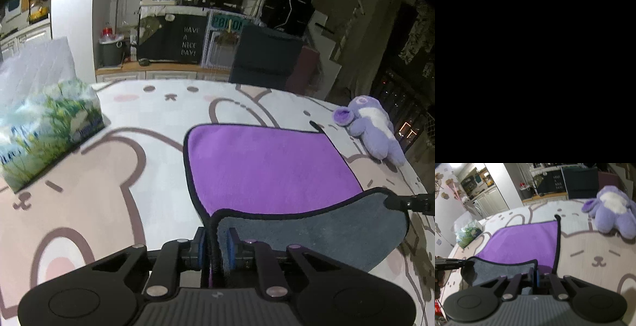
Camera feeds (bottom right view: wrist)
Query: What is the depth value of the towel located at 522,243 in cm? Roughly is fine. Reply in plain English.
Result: About 28 cm.
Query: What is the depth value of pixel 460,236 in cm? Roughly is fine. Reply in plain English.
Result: About 39 cm.
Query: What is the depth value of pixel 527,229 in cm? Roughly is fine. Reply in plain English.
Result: About 31 cm.
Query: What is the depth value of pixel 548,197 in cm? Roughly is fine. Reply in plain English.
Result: About 169 cm.
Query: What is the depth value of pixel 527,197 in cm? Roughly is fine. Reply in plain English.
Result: About 189 cm.
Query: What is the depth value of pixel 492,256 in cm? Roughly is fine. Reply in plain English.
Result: About 29 cm.
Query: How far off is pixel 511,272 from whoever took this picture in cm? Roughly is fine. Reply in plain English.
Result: 19 cm or so.
